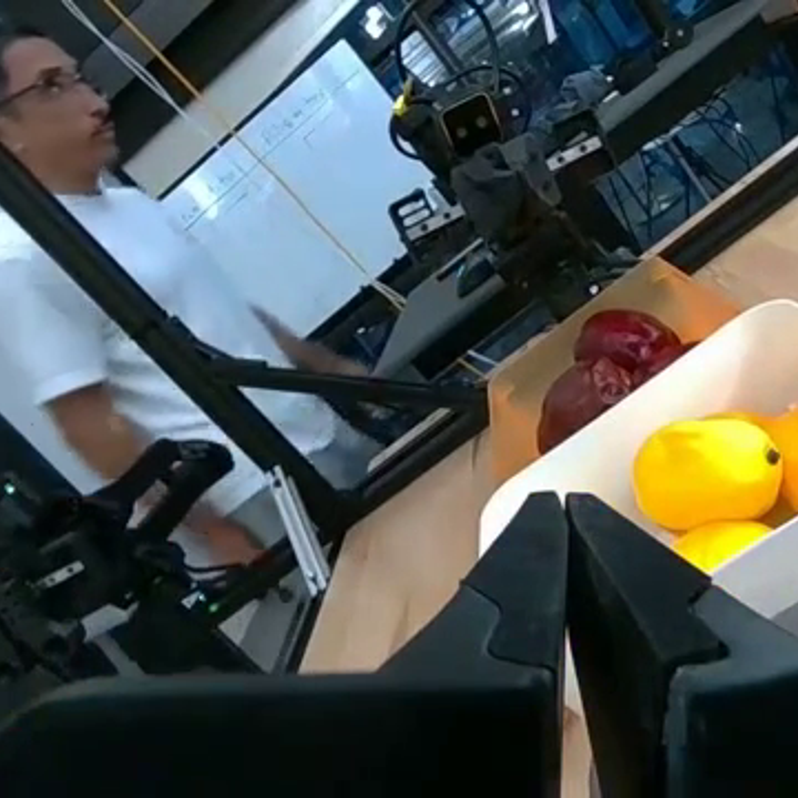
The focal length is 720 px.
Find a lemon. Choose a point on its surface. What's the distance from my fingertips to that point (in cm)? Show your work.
Where the fingertips would meet: pixel (580, 524), depth ≈ 10.9 cm
Lemon: pixel (706, 479), depth ≈ 30.0 cm
Forward = object depth − fingertip depth = 30.0 − 10.9 = 19.1 cm
Right of the fingertips ≈ 7.1 cm
Down from the fingertips ≈ 1.4 cm
Distance = √(forward² + right² + down²) = √(19.1² + 7.1² + 1.4²) = 20.4 cm
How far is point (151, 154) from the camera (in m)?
3.468
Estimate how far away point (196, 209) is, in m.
3.436
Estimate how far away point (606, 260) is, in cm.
77.3
